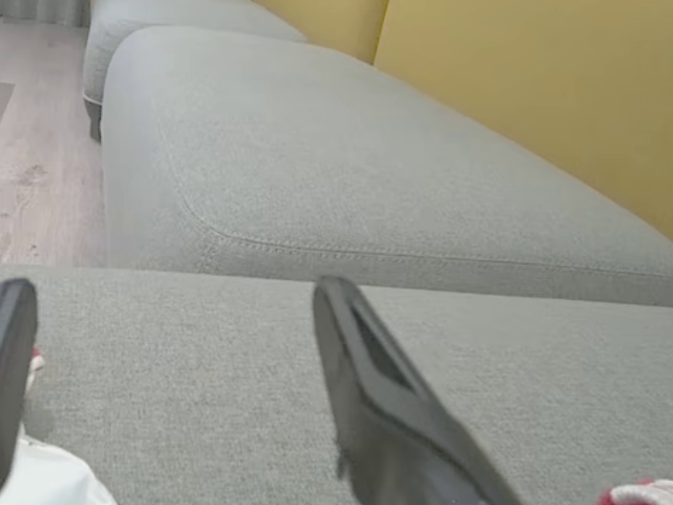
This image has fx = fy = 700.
what is distance of point x=505, y=426 to the camera
Approximately 336mm.

what is distance of point x=537, y=4 to the camera
Approximately 1168mm.

what is distance of point x=640, y=383 to the camera
Approximately 408mm.

what is distance of point x=520, y=472 to the camera
Approximately 306mm.

what is distance of point x=9, y=34 to the camera
Approximately 2834mm.

what is distance of point x=135, y=307 to the camera
Approximately 365mm.

